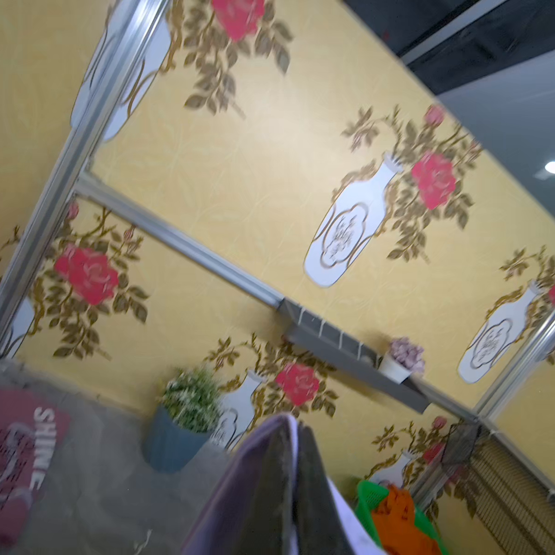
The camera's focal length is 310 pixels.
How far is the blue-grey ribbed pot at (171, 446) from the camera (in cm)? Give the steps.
True span: about 10.4 cm
Opposite edges: (148, 431), (193, 457)
Span in pixels = sqrt((193 - 148)^2 + (457 - 431)^2) = 52 px
Depth = focal length * true span / span in pixels = 310 * 10.4 / 52 = 62.0 cm
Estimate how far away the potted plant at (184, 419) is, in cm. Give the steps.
True span: about 12.1 cm
Opposite edges: (157, 410), (212, 430)
Span in pixels = sqrt((212 - 157)^2 + (430 - 410)^2) = 59 px
Depth = focal length * true span / span in pixels = 310 * 12.1 / 59 = 63.6 cm
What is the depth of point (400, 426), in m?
0.921
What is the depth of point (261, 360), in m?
0.788
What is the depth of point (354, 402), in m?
0.871
